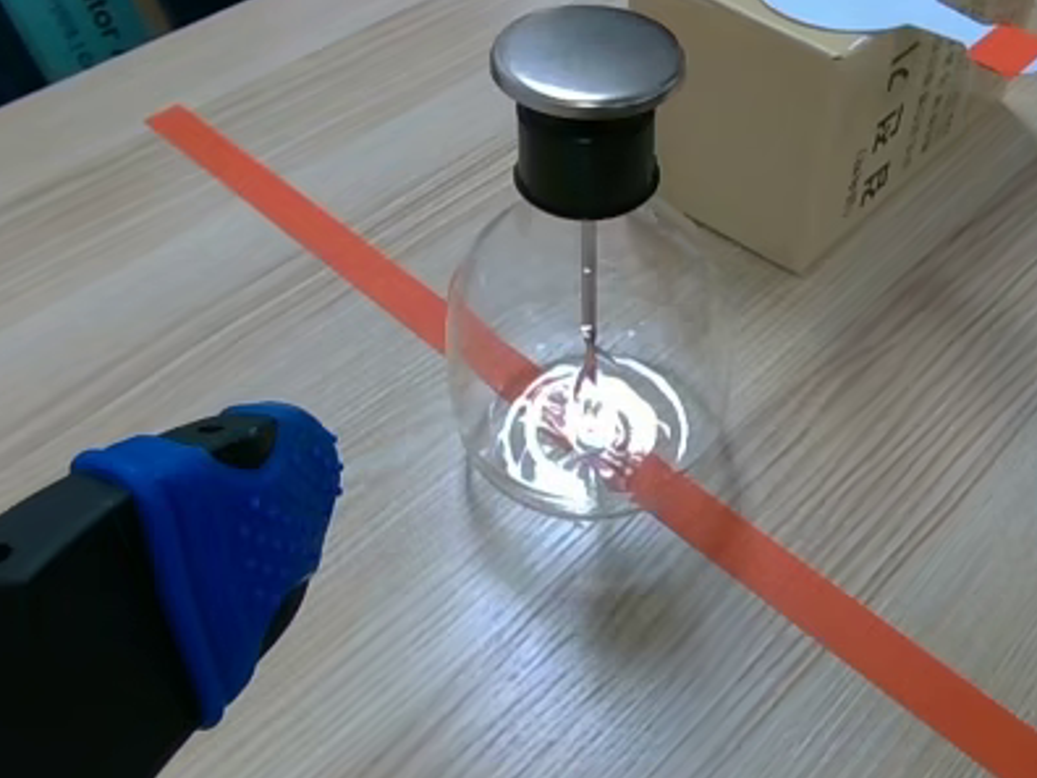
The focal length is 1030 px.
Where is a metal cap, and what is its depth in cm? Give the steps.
Position in the image: (590, 64)
Edge pixels: (491, 62), (682, 62)
Apparent size = 682 - 491 = 191 px
Physical size ~ 4.7 cm
Depth = focal length * physical size / apparent size = 1030 * 4.7 / 191 = 25.3 cm
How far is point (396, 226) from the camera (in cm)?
44.3
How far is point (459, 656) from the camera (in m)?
0.319
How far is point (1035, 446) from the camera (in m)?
0.375
